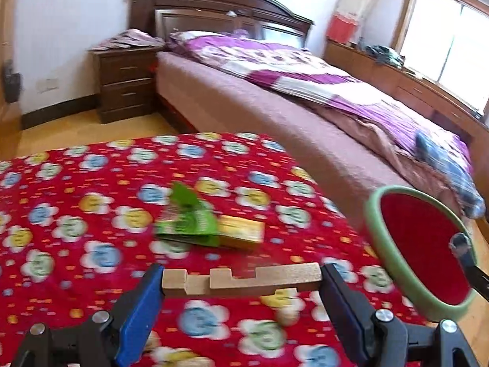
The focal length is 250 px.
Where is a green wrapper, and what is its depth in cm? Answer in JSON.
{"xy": [190, 222], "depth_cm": 25.0}
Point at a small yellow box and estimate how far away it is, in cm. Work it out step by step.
Position in the image: (241, 232)
Edge pixels: (218, 229), (263, 237)
Size in pixels = √((263 − 218)² + (237 − 229)²) = 46 px
Physical size ≈ 4.6 cm
Depth = focal length × physical size ÷ size in pixels = 250 × 4.6 ÷ 46 = 25.0 cm
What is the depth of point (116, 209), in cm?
24.9
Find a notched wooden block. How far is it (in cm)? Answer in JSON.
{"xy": [241, 281], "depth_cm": 10.5}
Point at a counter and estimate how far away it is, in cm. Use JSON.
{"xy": [48, 242], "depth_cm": 19.2}
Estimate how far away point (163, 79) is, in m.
1.384
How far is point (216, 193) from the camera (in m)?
0.300
